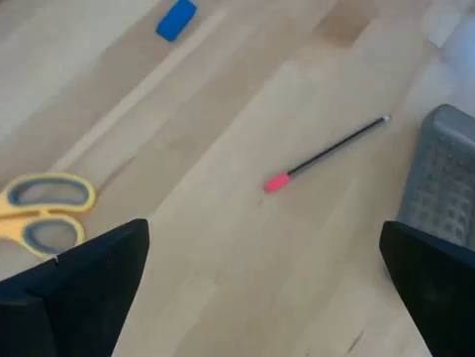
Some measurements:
Query: How far past the fingertips, in the pointing direction, is the yellow-handled scissors @ (x=10, y=207), in cm? A rough figure will do. Say it as you would aloud.
Result: fifteen centimetres
Query: Sideways move to line up with the yellow-handled scissors @ (x=10, y=207), please. (Unit: cm) A rough figure will do. Say it as you would aloud.
Result: left twenty centimetres
